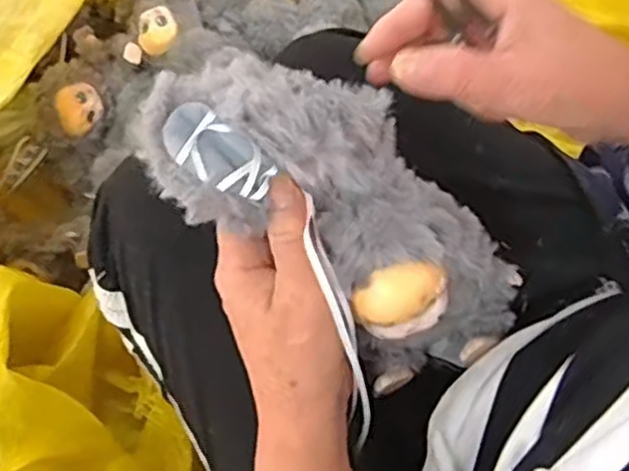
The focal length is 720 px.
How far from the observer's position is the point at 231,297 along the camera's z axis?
1.115 ft

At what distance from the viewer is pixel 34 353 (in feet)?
2.046

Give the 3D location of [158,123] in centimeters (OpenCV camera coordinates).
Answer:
(-6.9, -5.0, 32.4)

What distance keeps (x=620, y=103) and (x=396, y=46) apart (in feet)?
0.330

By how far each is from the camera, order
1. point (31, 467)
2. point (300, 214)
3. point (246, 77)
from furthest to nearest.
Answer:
point (31, 467) > point (300, 214) > point (246, 77)

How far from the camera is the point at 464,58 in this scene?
30.0 cm

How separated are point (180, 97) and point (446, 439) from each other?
0.217 metres

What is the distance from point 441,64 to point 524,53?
3.9cm

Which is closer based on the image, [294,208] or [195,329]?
[294,208]

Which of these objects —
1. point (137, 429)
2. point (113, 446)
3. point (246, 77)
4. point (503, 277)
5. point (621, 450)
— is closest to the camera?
point (621, 450)

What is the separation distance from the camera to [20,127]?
816 millimetres

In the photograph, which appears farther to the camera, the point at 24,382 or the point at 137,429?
the point at 137,429

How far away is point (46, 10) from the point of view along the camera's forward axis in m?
0.699

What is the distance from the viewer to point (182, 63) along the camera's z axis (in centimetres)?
78.6

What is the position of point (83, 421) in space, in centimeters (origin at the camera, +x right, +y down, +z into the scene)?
(-17.6, 14.1, 56.1)

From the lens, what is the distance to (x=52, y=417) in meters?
0.533

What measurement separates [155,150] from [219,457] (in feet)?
0.645

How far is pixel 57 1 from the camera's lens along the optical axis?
0.707m

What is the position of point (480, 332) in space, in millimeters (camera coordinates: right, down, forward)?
(93, 54, 406)

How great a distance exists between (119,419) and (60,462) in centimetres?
18.1

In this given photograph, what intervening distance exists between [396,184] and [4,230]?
0.616 m

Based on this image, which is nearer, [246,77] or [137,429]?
[246,77]

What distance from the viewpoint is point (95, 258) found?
0.455m
